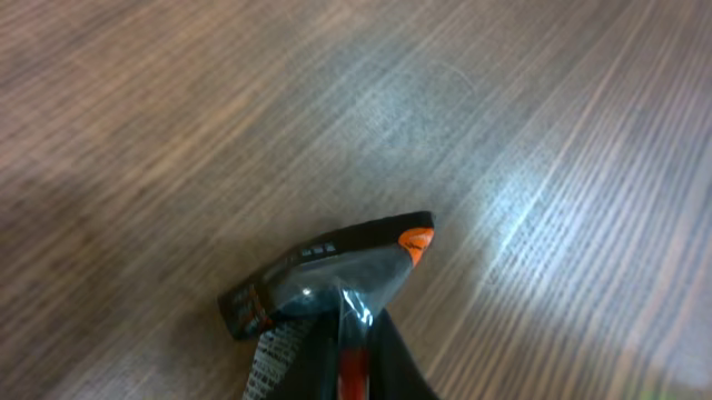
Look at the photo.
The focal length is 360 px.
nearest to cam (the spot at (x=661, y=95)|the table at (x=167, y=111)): The table at (x=167, y=111)
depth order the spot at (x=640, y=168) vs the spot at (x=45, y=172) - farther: The spot at (x=640, y=168)
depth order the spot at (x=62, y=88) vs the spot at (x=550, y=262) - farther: The spot at (x=550, y=262)
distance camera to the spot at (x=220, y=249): 12.2 cm
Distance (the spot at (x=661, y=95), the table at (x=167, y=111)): 30.8 cm
